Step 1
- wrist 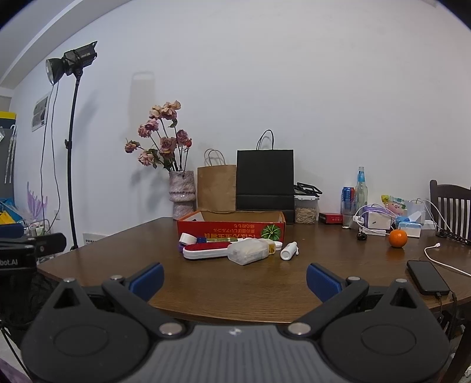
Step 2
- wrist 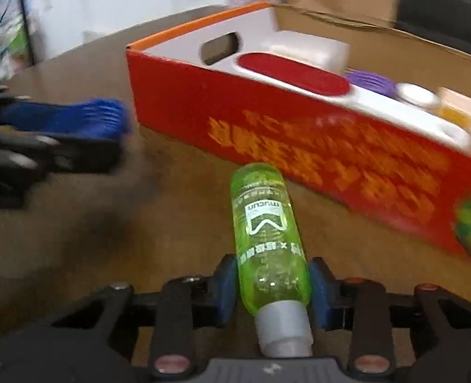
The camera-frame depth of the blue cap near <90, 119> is 19.6 centimetres.
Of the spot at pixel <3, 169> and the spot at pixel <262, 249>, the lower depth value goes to the spot at pixel <3, 169>.
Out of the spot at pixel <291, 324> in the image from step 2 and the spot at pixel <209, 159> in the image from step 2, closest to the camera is the spot at pixel <291, 324> in the image from step 2.
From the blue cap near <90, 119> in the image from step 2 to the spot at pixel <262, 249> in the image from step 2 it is 13.6 centimetres.
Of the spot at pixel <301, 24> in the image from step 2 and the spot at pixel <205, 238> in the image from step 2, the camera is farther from the spot at pixel <301, 24> in the image from step 2.
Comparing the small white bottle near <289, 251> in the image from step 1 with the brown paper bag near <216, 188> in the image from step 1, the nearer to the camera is the small white bottle.
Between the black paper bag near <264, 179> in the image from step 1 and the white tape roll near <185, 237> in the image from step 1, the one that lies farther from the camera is the black paper bag.
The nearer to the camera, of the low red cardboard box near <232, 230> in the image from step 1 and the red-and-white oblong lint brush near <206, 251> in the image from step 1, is the red-and-white oblong lint brush.
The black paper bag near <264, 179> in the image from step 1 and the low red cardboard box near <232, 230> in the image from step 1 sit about 38.5 centimetres from each other.
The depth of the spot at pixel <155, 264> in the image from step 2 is 18.6 centimetres.
